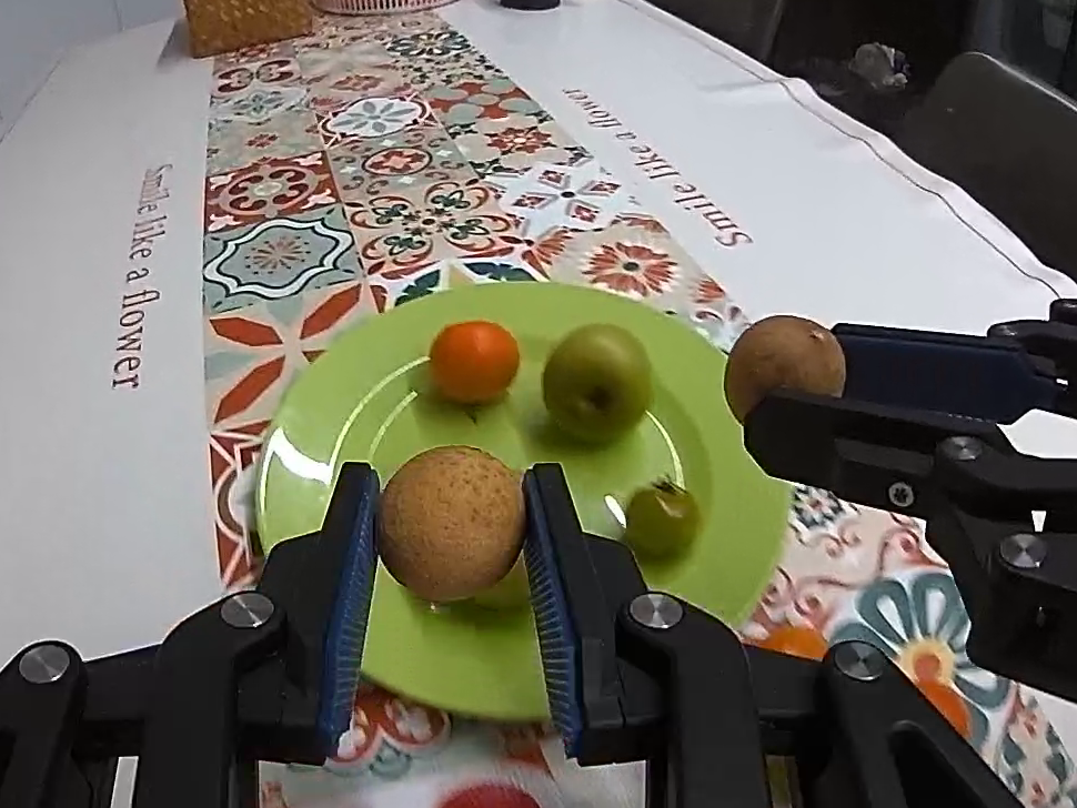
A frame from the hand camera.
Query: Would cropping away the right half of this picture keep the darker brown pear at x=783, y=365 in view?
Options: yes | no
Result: no
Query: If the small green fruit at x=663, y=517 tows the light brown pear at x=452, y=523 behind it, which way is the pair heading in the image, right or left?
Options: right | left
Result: right
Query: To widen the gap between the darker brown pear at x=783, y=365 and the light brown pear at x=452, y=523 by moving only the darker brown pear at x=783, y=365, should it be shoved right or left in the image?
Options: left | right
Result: right
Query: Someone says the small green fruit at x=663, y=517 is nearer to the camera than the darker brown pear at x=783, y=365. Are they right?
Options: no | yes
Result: no
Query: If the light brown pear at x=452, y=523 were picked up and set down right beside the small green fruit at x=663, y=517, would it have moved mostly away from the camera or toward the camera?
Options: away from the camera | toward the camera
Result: away from the camera
